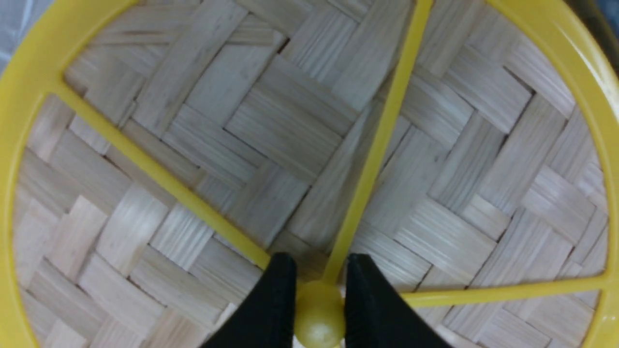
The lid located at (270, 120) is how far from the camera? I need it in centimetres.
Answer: 13.4cm
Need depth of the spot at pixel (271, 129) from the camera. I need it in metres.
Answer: 0.134m
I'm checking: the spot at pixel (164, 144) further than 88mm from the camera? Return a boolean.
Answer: True
